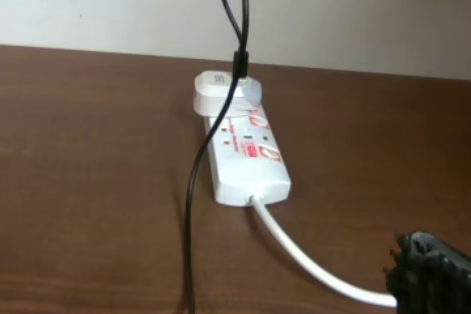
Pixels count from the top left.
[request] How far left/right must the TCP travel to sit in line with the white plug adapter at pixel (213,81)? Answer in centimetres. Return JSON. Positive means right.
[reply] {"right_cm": 2.1}
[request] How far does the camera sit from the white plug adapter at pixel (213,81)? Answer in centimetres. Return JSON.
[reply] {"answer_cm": 43.4}
